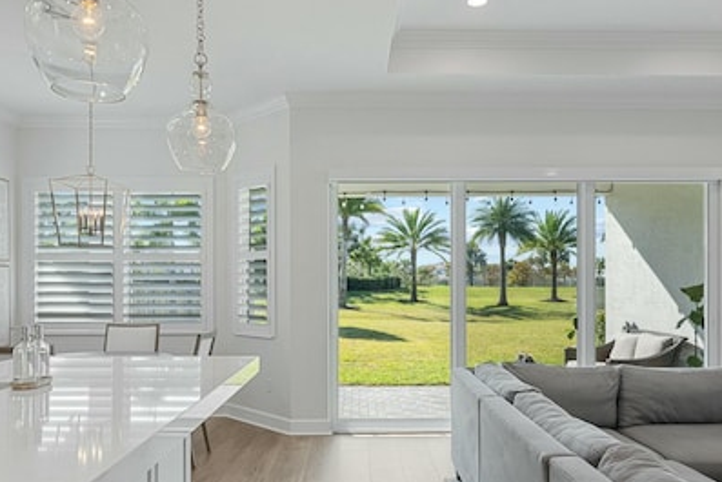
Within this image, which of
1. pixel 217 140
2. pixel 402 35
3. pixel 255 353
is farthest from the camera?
pixel 255 353

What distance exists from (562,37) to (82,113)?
432 cm

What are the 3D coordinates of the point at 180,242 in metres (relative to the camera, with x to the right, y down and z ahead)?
(-1.74, 0.02, 6.15)

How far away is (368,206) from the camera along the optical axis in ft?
18.3

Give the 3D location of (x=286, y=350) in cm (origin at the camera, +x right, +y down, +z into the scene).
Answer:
(-64, 94, 543)

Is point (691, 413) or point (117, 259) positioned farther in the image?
point (117, 259)

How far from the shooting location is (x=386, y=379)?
5626 millimetres

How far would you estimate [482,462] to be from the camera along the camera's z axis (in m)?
3.10

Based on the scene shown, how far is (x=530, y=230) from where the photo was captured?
5.57 metres

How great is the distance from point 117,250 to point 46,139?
1266mm

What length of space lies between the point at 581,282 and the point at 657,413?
189 cm

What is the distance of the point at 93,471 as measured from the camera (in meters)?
1.17

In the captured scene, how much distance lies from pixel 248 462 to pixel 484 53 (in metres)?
3.54

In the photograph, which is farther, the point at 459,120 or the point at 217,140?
the point at 459,120

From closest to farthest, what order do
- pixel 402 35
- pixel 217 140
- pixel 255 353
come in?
pixel 217 140
pixel 402 35
pixel 255 353

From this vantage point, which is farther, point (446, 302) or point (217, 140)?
point (446, 302)

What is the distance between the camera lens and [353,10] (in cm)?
385

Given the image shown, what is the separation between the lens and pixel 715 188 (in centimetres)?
561

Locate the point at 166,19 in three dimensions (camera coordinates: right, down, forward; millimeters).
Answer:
(-1195, -1355, 3969)

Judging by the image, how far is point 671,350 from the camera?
5577 mm

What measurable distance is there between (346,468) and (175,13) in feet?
10.3

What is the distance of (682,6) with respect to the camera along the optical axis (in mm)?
4522

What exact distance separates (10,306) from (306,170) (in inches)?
124
